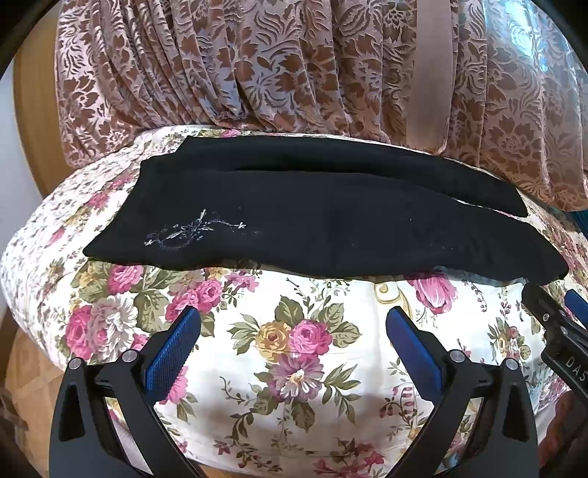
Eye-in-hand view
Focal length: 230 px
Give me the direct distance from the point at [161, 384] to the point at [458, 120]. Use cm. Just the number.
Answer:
70.6
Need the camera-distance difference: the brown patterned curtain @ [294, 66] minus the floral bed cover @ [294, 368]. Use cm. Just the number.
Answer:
23.5
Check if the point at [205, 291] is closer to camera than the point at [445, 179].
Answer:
yep
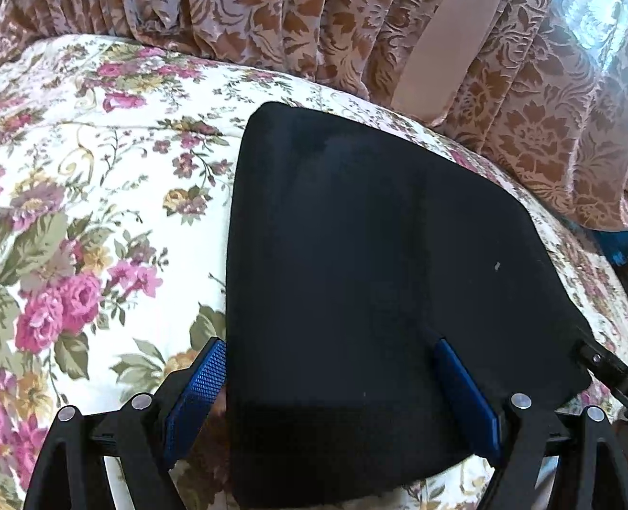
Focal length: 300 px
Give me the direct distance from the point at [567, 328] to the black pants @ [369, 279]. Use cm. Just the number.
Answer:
16.3
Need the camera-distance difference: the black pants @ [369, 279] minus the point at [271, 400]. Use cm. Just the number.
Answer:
3.8
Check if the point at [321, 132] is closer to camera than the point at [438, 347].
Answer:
nope
